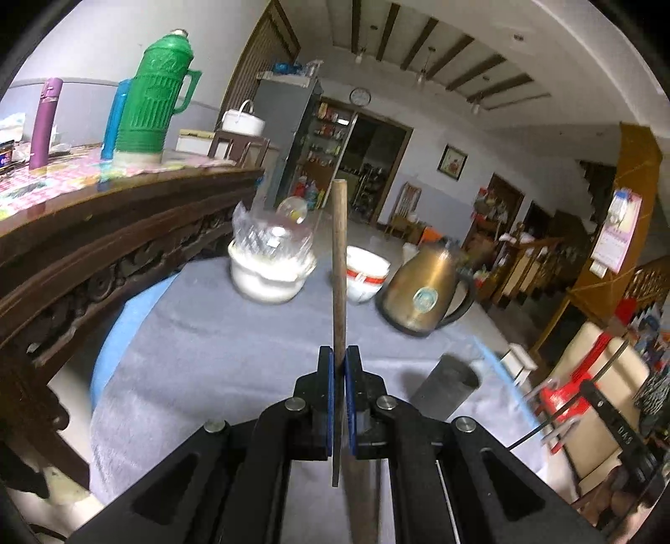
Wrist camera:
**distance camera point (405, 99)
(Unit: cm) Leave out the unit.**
355.1

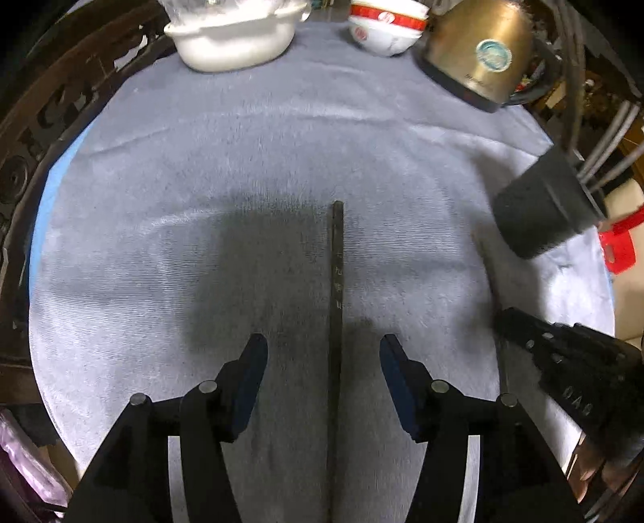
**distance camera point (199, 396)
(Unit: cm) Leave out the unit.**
6.9

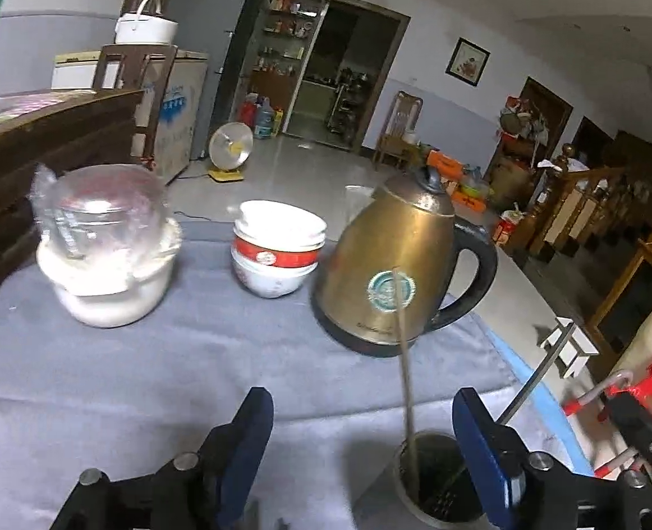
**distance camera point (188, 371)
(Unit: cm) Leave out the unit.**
33.4

